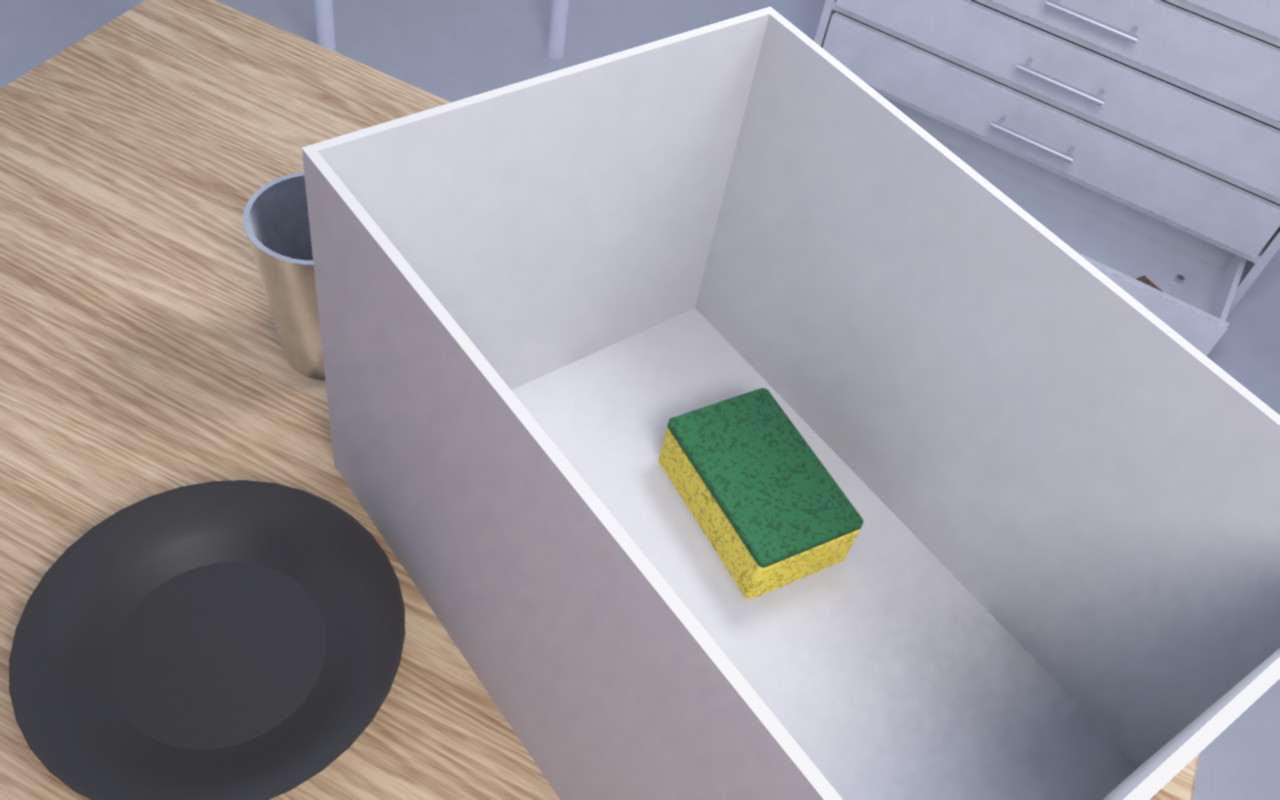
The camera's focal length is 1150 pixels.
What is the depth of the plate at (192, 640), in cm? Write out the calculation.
Actual size ≈ 17.6 cm
Endpoints: (13, 640), (403, 640)
Size in the image = 403 - 13 = 390 px
Depth = focal length · actual size / size in the image = 1150 · 17.6 / 390 = 51.9 cm
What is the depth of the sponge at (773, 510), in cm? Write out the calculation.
Actual size ≈ 10.9 cm
Endpoints: (707, 406), (813, 573)
Size in the image = √((813 - 707)² + (573 - 406)²) = 198 px
Depth = focal length · actual size / size in the image = 1150 · 10.9 / 198 = 63.3 cm
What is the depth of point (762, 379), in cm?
72.4
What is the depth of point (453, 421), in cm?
45.5
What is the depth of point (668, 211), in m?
0.661
